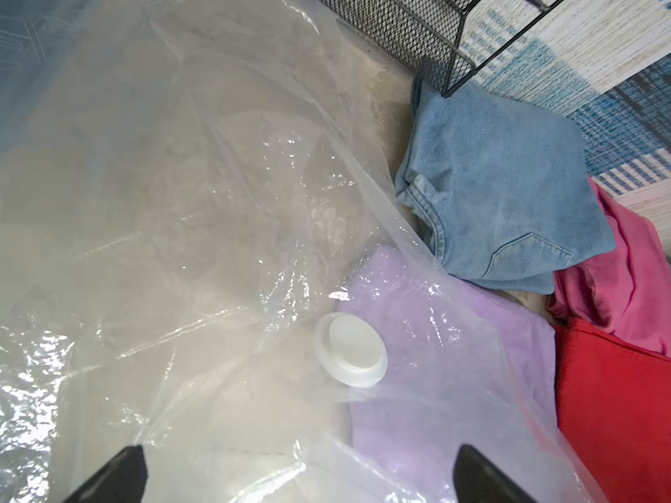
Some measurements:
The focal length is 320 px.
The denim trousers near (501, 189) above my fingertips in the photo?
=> Yes.
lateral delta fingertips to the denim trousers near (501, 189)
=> 22.6 centimetres right to line up with the denim trousers near (501, 189).
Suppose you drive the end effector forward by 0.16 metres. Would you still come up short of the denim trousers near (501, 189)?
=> Yes.
